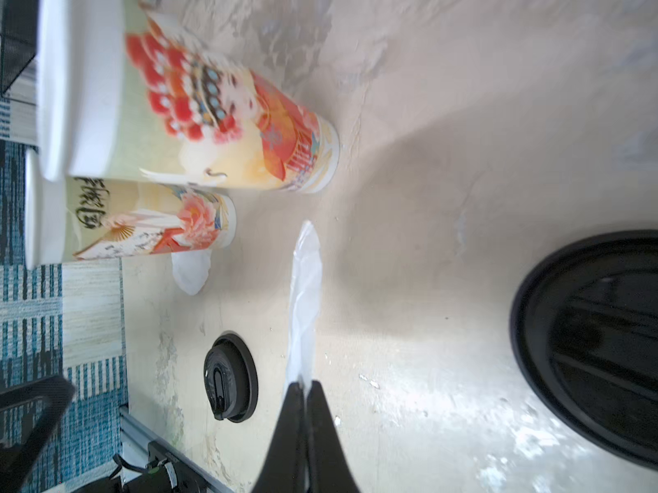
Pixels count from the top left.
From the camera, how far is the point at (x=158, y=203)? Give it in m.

About 0.244 m

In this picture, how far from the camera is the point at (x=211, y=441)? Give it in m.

About 0.350 m

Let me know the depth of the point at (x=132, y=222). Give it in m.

About 0.226 m

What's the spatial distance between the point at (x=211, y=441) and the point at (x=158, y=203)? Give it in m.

About 0.294 m

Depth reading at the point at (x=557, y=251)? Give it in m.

About 0.146 m

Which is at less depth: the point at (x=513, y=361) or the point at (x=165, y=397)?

The point at (x=513, y=361)

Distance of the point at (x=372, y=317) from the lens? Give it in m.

About 0.208 m

